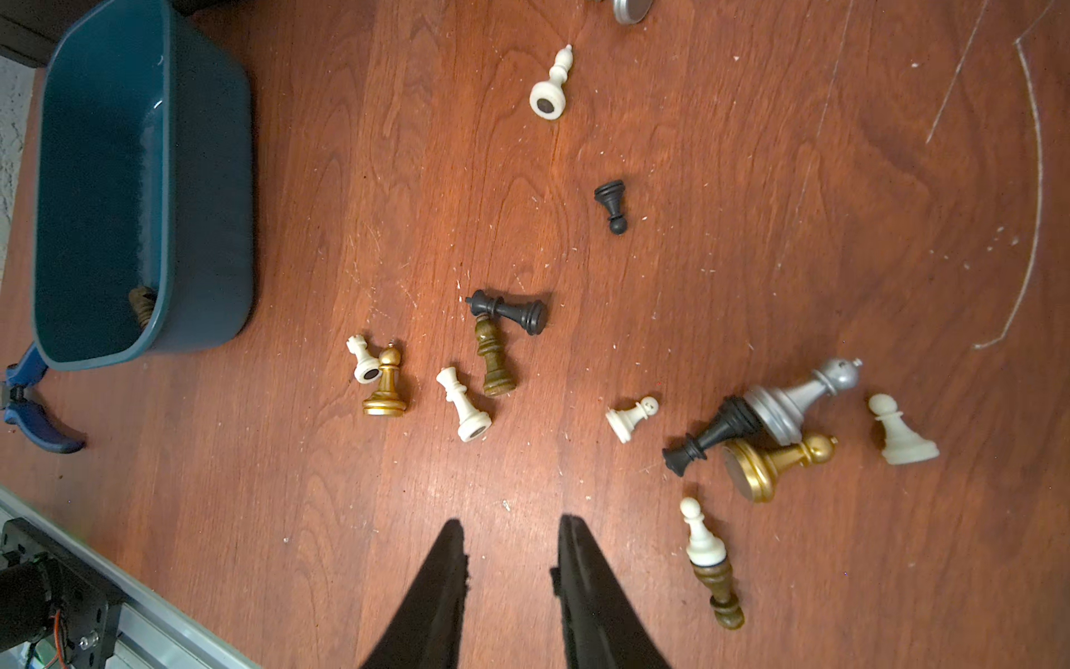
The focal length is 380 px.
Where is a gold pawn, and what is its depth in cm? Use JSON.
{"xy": [384, 402], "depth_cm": 21.7}
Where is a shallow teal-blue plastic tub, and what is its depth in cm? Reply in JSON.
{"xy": [146, 112], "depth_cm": 33.6}
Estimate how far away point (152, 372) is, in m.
0.323
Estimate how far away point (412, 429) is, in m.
0.232
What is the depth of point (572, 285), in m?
0.201
